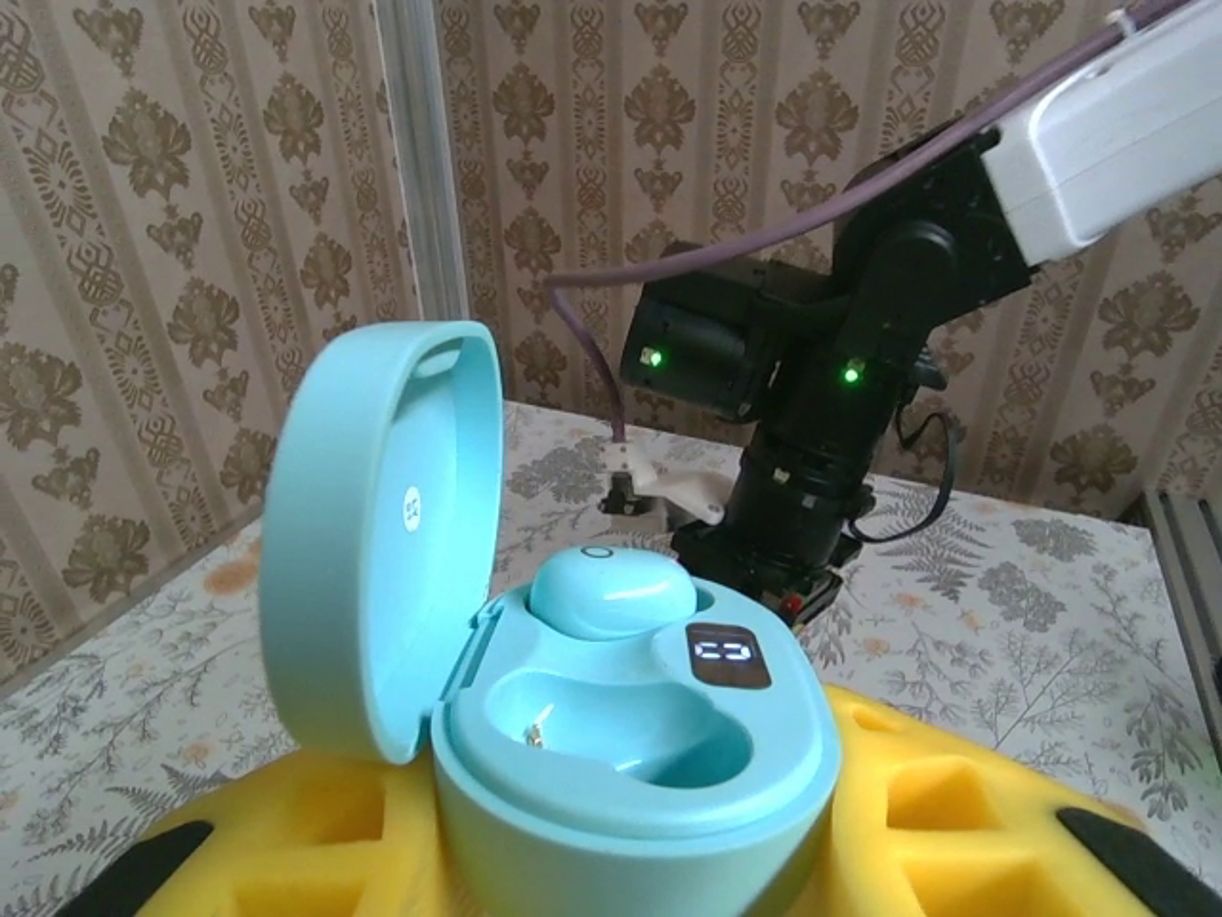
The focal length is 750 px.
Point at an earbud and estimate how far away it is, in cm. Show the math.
Pixel: (596, 593)
Endpoints: (529, 593), (695, 593)
Apparent span = 695 - 529 = 166 px
True span ~ 2.0 cm
Depth = focal length * true span / apparent span = 750 * 2.0 / 166 = 9.0 cm
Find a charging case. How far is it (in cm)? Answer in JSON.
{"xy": [625, 725], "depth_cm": 7.4}
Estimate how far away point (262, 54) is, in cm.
59.7
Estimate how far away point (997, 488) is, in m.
0.71
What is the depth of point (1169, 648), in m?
0.50
